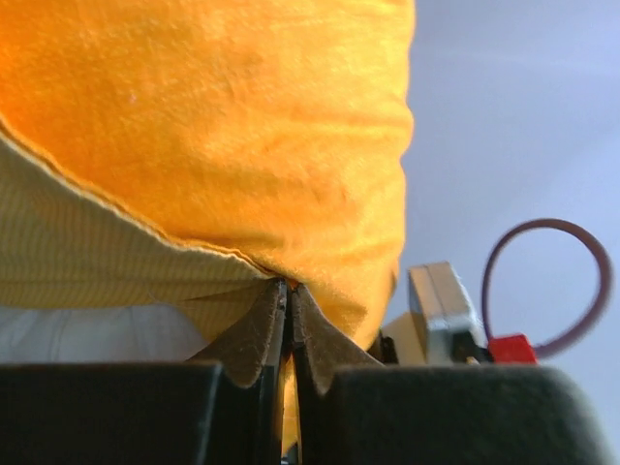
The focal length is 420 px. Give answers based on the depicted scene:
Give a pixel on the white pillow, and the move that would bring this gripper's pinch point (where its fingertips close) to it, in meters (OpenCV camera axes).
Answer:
(57, 334), offset (-0.075, 0.014, -0.015)

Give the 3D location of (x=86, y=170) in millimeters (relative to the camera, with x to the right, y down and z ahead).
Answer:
(-62, -17, 113)

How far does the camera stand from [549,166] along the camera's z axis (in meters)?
0.699

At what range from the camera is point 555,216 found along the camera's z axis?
0.711 meters

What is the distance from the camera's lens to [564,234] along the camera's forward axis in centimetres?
71.2

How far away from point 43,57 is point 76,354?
90mm

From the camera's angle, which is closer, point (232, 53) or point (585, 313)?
point (232, 53)

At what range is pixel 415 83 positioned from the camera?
2.332ft

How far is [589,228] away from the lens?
0.704m

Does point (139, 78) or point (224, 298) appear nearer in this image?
point (139, 78)

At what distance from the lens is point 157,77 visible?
0.370 feet

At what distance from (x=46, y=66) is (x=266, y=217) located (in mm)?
73

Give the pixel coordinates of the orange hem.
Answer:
[212,145]

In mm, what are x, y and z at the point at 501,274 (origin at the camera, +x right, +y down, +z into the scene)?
(336, 74, 745)

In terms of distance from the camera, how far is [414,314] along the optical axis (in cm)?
23.1

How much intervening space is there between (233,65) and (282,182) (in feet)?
0.123

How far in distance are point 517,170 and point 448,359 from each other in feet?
1.941

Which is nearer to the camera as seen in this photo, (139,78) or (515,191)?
(139,78)

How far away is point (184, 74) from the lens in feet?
0.378
